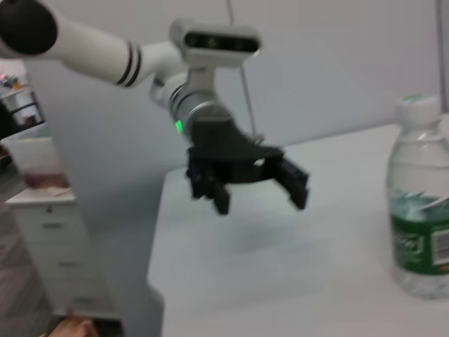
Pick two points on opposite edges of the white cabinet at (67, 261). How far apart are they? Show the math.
Real size ≈ 55.0 cm
Edges: (37, 189), (90, 316)
Size in pixels = √((90 − 37)² + (316 − 189)²) = 138 px
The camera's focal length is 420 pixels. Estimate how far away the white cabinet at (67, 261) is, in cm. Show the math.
Distance from the camera = focal length × real size ÷ size in pixels = 420 × 55.0 ÷ 138 = 167.4 cm
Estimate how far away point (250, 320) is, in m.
0.401
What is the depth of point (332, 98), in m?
0.869
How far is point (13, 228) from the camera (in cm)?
292.7
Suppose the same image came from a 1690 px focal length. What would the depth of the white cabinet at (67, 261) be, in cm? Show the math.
Distance from the camera = focal length × real size ÷ size in pixels = 1690 × 55.0 ÷ 138 = 673.6 cm
